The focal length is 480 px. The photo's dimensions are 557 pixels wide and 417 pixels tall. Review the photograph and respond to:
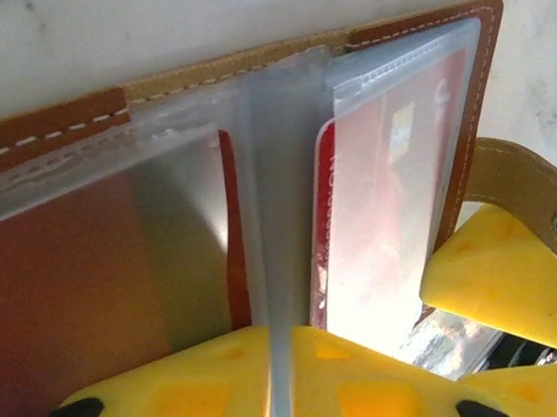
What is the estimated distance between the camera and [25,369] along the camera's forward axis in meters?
0.065

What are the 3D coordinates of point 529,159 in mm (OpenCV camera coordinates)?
(68, -13, 130)

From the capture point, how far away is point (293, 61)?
8.3cm

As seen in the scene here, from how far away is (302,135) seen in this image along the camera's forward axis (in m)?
0.091

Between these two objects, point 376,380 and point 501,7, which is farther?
point 501,7

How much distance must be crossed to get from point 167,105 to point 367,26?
0.046 meters

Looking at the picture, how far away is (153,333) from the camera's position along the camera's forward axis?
8.0 cm

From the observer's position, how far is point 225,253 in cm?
8.7

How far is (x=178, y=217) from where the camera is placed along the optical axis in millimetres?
76

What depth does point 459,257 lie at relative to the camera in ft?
0.465

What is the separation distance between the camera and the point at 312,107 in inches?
3.50

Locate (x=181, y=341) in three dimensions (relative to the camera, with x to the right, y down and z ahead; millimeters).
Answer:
(-17, 24, 86)

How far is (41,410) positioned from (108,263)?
2.4 centimetres

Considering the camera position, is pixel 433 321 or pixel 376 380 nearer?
pixel 376 380

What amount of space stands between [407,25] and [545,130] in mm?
134

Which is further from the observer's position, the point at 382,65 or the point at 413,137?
the point at 413,137
